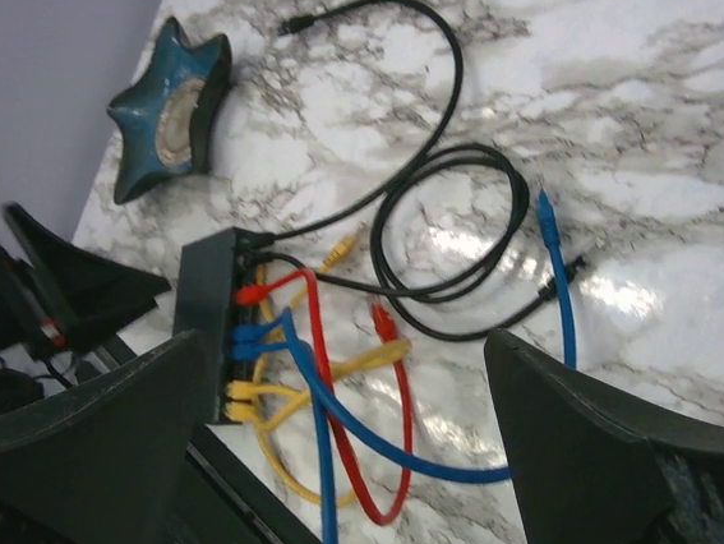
Q1. Is the switch near column 204, row 300 less than 8 in from the camera?
A1. No.

Q2. In three-dimensional space, how far apart are the switch near column 204, row 300 and the spot at column 286, row 425, in inches?
A2. 4.9

Q3. Which one's further back, the spot at column 313, row 520 or the spot at column 588, row 470?
A3. spot at column 313, row 520

